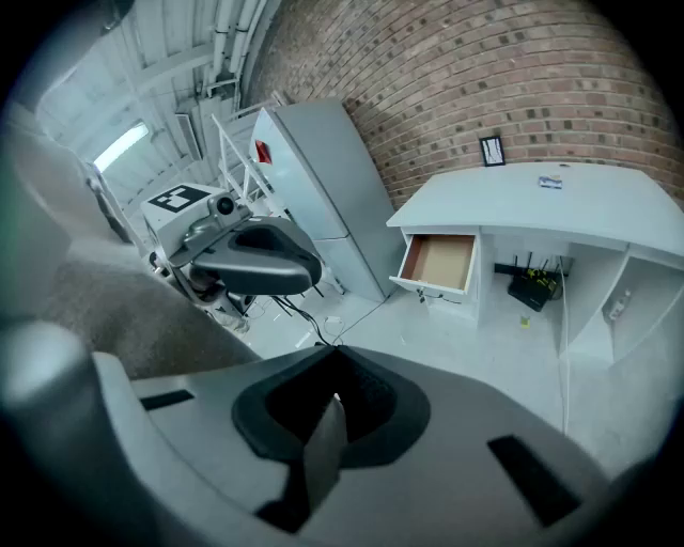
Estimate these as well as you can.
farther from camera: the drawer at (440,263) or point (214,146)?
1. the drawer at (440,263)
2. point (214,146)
2
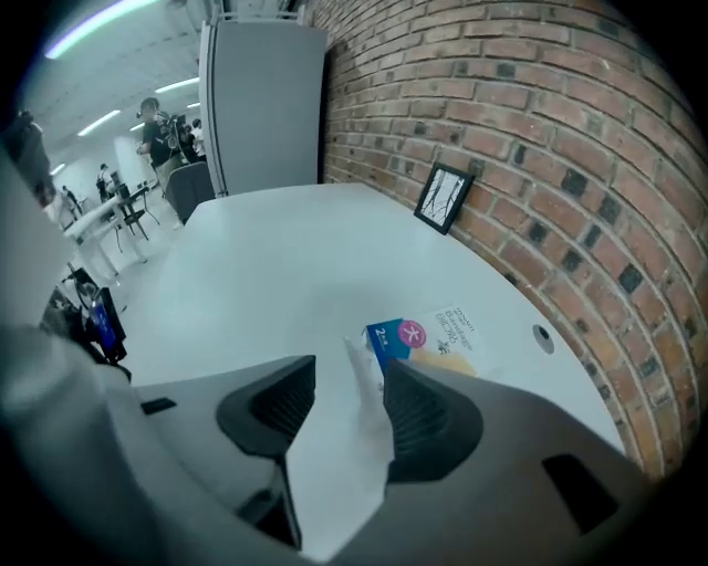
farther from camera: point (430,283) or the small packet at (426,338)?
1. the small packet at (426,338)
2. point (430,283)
2
